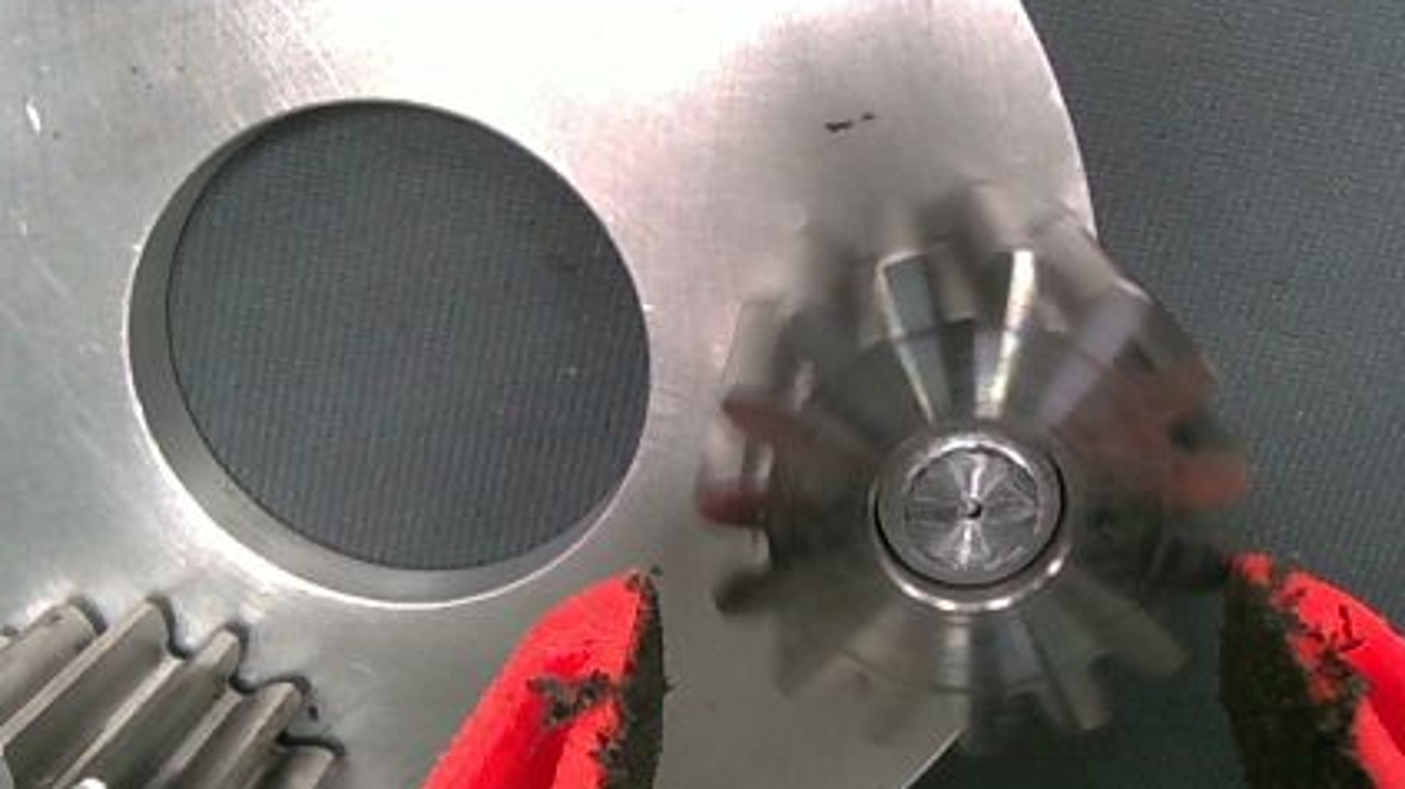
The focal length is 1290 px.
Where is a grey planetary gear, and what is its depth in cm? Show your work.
Location: (972, 469)
Opposite edges: (728, 405), (1207, 539)
Span in the image = √((1207 - 728)² + (539 - 405)²) = 497 px
Physical span ≈ 3.7 cm
Depth = focal length · physical span / span in the image = 1290 · 3.7 / 497 = 9.6 cm
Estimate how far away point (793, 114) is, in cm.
11.4
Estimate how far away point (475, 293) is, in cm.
12.4
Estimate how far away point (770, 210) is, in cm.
11.6
